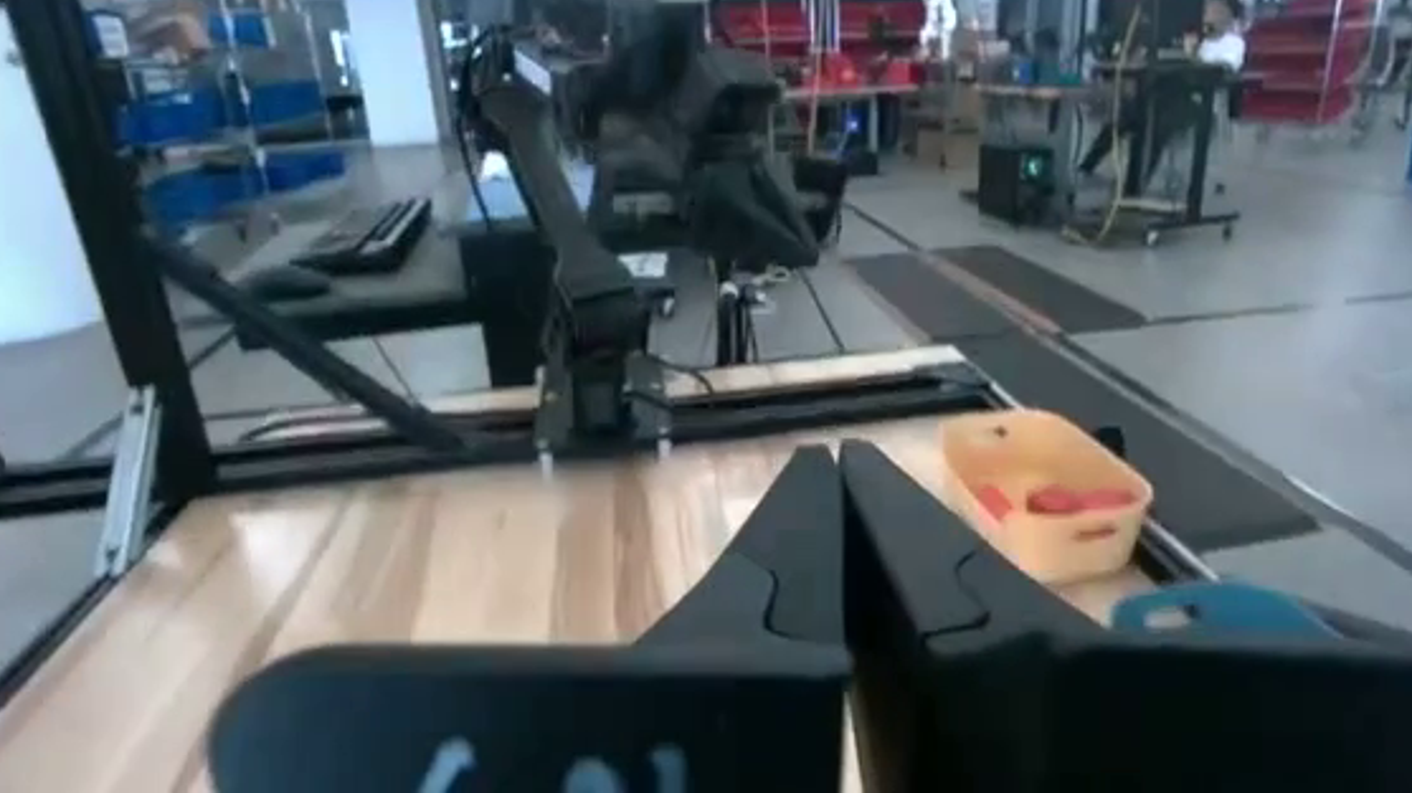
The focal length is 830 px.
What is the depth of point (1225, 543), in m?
2.060
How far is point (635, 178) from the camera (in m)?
0.474
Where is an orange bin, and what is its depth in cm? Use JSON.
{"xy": [1071, 490], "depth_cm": 62.9}
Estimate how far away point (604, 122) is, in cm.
56.4
